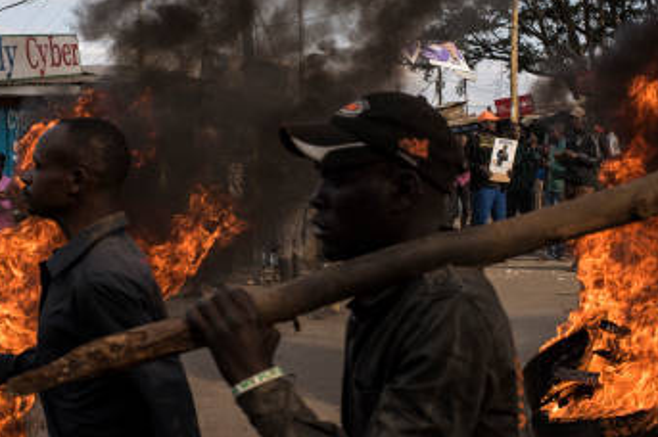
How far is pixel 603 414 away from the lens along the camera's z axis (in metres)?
5.39

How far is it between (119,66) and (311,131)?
23.5 ft

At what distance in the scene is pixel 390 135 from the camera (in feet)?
5.74

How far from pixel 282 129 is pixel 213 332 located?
0.53 meters

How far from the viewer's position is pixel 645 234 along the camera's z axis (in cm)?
584

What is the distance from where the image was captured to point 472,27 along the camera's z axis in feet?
86.8

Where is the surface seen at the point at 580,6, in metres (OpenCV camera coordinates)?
(6.95, -5.86, 25.55)

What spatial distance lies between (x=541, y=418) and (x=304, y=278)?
4124mm

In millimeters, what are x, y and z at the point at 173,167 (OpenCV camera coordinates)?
(-1314, -433, 8011)

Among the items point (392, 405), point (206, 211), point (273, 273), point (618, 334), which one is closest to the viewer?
point (392, 405)

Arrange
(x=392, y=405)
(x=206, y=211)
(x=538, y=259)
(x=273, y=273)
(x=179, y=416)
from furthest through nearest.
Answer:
1. (x=538, y=259)
2. (x=273, y=273)
3. (x=206, y=211)
4. (x=179, y=416)
5. (x=392, y=405)

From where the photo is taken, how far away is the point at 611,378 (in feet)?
18.0

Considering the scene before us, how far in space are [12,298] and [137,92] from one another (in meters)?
3.04

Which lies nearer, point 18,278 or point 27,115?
point 18,278

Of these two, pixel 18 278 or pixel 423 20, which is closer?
pixel 18 278

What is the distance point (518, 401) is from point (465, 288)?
239mm

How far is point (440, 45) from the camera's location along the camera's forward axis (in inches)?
840

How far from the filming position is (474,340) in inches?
62.3

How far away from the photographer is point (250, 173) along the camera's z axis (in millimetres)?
9341

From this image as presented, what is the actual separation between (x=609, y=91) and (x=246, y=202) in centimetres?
385

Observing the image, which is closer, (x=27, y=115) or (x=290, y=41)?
(x=290, y=41)

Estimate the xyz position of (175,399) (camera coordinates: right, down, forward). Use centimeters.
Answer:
(-39, 45, 242)

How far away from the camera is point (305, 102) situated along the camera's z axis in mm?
9120
